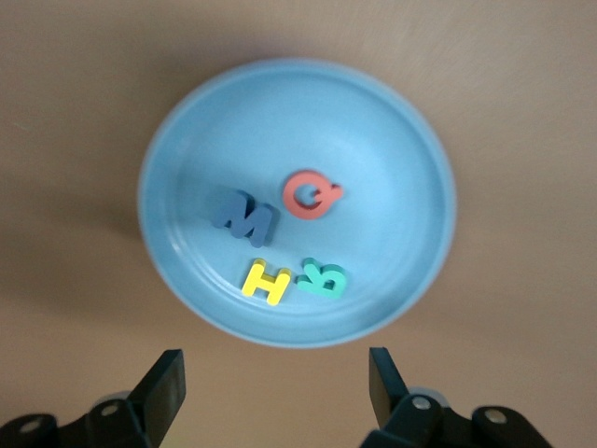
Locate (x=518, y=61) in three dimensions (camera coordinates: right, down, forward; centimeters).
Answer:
(12.4, -9.4, 20.4)

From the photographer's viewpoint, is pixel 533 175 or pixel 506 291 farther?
pixel 506 291

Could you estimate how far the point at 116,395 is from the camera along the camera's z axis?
1.120 feet

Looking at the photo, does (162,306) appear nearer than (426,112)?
No

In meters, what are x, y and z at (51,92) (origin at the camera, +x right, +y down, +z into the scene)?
(-0.156, -0.083, 0.223)

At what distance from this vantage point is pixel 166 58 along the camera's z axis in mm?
212

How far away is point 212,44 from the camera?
0.681 feet

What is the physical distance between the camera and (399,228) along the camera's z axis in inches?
9.59

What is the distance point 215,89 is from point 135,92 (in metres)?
0.06

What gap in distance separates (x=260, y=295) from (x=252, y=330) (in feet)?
0.09

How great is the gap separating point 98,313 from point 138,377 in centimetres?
7.6

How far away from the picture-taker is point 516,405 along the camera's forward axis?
0.32m

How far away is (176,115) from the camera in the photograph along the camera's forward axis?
203mm

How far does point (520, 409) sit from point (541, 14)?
0.32m

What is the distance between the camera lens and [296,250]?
0.26 metres

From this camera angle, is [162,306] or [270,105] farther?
[162,306]

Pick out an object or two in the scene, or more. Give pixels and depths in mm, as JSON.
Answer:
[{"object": "blue plate", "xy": [392, 140], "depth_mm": 216}]

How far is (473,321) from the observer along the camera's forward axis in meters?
0.29
